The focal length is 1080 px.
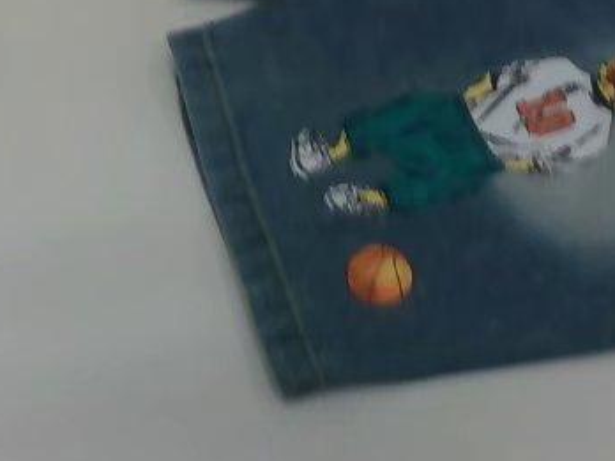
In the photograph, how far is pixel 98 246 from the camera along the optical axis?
45.6cm

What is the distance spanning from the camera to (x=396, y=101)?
49.3 centimetres

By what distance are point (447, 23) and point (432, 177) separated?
0.282ft

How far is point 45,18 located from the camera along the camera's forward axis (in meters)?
0.530

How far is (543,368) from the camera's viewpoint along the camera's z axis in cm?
42.8

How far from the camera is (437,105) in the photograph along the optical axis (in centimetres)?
49.3

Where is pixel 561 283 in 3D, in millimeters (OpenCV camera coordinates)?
(103, 22, 446)

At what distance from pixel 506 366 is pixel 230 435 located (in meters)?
0.112

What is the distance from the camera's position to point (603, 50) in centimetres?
50.7

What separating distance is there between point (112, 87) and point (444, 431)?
22.3cm

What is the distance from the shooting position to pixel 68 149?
485mm

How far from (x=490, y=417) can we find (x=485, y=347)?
29mm

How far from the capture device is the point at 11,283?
44.6 centimetres

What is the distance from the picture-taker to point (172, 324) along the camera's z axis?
1.431ft

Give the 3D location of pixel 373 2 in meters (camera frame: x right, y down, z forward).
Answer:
(0.031, -0.107, 0.523)

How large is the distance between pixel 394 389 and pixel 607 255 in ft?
0.355

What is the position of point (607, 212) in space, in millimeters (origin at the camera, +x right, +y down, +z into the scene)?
(126, -7, 466)

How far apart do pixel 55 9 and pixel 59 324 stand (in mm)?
176
